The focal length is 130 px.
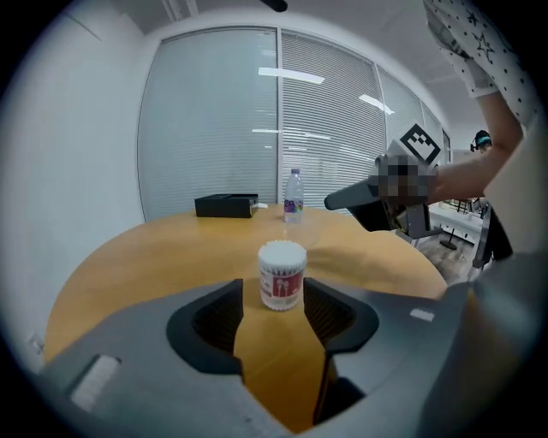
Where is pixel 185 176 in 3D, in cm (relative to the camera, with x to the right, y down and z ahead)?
(-61.6, -28.0, 77.3)

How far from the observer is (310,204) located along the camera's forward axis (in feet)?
3.33

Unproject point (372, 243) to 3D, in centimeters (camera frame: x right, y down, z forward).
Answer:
(27.5, 7.4, 30.2)

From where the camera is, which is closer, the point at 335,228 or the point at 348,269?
the point at 348,269

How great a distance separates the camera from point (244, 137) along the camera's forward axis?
0.78 metres

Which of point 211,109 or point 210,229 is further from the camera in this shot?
point 211,109

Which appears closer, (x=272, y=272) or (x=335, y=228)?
(x=272, y=272)

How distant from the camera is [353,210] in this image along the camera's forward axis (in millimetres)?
191

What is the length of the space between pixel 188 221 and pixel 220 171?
1.560 feet

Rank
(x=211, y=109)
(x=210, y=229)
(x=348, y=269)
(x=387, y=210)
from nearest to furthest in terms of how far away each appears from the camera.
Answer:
(x=387, y=210)
(x=348, y=269)
(x=210, y=229)
(x=211, y=109)

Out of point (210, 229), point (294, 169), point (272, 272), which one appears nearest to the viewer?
point (272, 272)

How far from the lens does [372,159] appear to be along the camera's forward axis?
1.01m

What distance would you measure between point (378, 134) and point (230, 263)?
5.319 feet

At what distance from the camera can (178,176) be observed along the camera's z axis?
76.3 cm

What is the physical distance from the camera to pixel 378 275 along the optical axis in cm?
18.5

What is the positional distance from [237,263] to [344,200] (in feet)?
0.71

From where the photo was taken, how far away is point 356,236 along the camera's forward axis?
0.35 metres

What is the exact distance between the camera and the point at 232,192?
86.8cm

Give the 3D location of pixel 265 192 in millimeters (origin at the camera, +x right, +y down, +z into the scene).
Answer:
(-62, -178, 912)

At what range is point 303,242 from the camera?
32.4 cm

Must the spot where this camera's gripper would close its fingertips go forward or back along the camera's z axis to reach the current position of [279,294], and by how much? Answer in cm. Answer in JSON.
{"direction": "forward", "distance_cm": 1.9}

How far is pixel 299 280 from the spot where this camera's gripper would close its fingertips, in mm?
35

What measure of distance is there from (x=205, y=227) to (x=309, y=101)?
112.0 centimetres

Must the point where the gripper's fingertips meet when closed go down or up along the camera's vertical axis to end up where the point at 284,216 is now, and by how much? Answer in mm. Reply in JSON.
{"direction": "up", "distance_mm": 56}

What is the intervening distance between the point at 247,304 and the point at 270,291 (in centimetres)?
4.7

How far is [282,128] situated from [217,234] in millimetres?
848

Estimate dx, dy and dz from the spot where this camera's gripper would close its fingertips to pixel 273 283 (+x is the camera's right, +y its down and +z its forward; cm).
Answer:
(-0.8, 1.7, 1.6)
